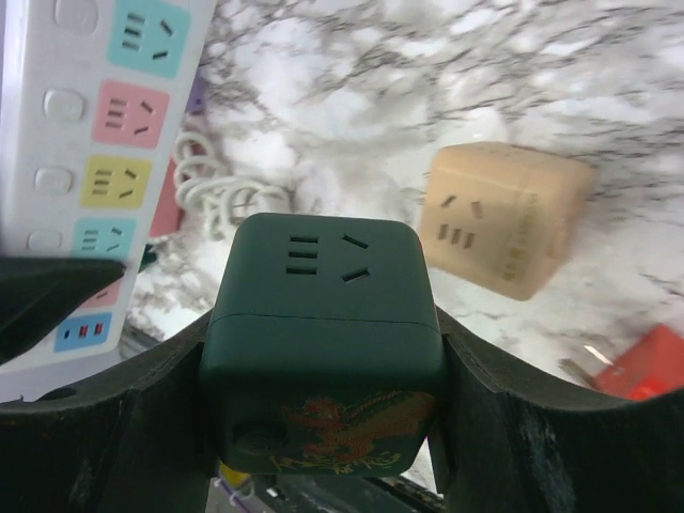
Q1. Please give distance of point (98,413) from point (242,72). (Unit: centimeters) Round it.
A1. 32 cm

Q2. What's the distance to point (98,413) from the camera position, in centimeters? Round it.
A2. 6 cm

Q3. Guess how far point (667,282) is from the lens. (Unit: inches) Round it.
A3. 7 in

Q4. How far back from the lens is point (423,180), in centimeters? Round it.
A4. 25 cm

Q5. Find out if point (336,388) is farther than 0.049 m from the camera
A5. Yes

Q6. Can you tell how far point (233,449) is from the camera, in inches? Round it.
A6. 4 in

